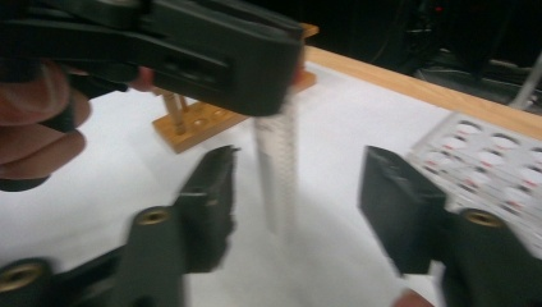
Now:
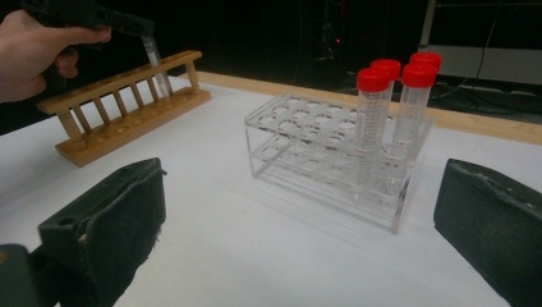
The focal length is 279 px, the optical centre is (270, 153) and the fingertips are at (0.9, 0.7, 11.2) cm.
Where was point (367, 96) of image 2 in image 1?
out of view
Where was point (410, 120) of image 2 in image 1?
out of view
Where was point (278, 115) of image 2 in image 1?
[456, 153]
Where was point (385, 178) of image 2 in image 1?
out of view
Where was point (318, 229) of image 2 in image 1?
out of view
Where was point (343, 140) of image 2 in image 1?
out of view
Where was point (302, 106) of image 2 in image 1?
[489, 142]
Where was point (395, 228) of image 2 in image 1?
out of view
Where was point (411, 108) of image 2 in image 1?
out of view
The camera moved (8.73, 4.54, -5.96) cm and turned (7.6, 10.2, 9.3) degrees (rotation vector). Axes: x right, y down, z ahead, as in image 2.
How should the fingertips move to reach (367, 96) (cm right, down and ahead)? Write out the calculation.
In image 1: out of view, so can't triangulate
Depth by eye: about 19.1 cm
Right of the camera = (x - centre x) * depth / focal length = (367 - 270) * 19.1 / 279 = 6.6 cm
Down from the camera = (y - centre y) * depth / focal length = (96 - 153) * 19.1 / 279 = -3.9 cm
Offset = (right, down, depth) - fingertips = (6.6, -3.9, 19.1) - (0.9, 0.7, 11.2) = (5.7, -4.6, 7.9) cm
Is that point where the fingertips would close? no
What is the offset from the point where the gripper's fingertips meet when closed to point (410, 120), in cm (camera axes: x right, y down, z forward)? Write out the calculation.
In image 1: out of view, so can't triangulate
Depth by eye: about 20.8 cm
Right of the camera: about 10.6 cm
Down from the camera: about -2.4 cm
Offset = (right, down, depth) - fingertips = (10.6, -2.4, 20.8) - (0.9, 0.7, 11.2) = (9.7, -3.1, 9.6) cm
Is that point where the fingertips would close? no
